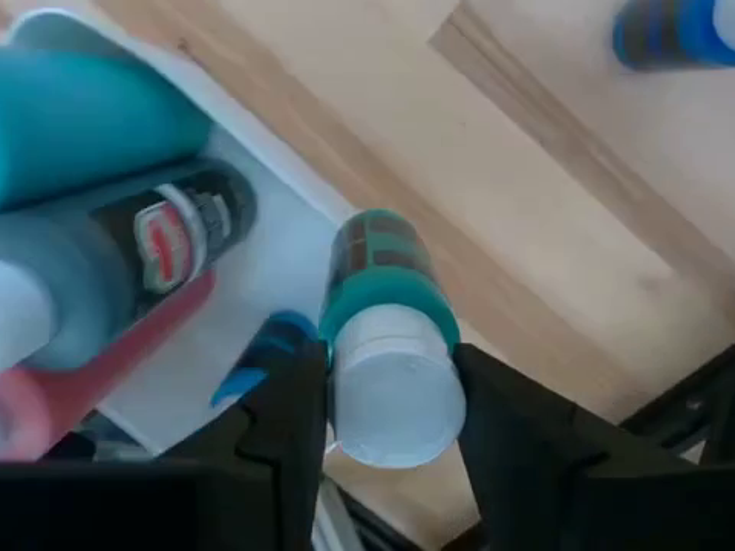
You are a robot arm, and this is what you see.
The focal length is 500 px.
Question: which is nearer, point (368, 190) or point (181, 375)
Answer: point (368, 190)

Question: Calculate the distance from point (398, 169) to point (195, 375).
Answer: roughly 7.1 in

Question: How much distance separates the camera from point (303, 490)?
Answer: roughly 3.1 in

Question: whether point (195, 375) is farther from the viewer than point (409, 77)
(Y/N)
Answer: Y

